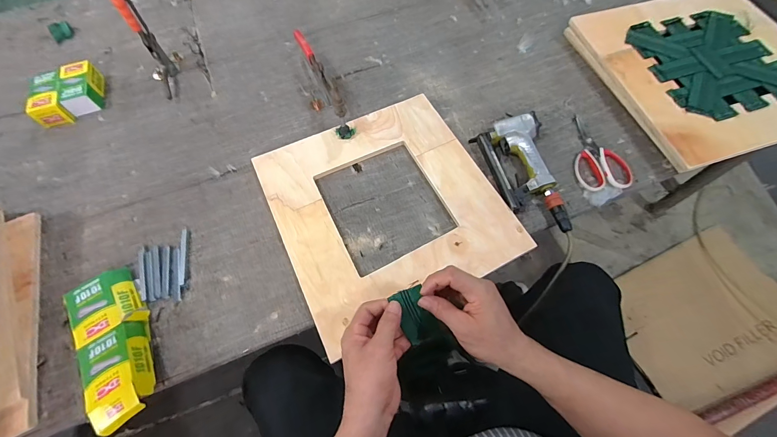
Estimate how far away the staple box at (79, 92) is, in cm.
81.0
